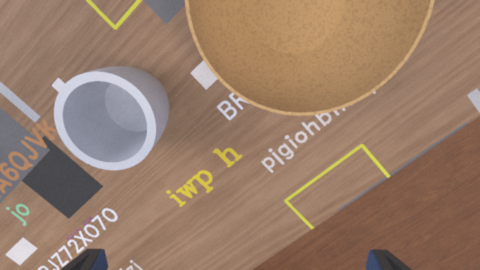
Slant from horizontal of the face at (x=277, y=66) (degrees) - 48 deg
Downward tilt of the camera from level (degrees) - 69 deg
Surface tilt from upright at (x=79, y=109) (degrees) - 3 deg
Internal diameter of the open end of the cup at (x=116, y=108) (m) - 0.04 meters
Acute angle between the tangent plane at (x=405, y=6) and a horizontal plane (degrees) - 77 deg
